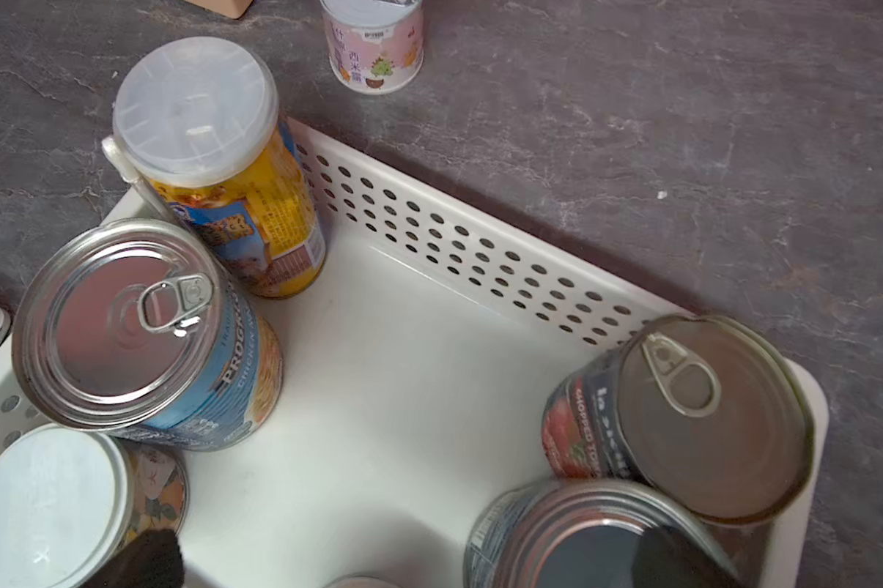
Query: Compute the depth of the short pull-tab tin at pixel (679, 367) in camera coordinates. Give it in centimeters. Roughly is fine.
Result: 19 cm
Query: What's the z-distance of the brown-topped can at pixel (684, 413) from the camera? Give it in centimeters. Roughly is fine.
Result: 19 cm
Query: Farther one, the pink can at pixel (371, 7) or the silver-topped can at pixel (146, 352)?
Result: the pink can
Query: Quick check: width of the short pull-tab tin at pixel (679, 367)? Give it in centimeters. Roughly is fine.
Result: 2 cm
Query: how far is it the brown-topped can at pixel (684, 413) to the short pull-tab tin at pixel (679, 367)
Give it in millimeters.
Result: 16 mm
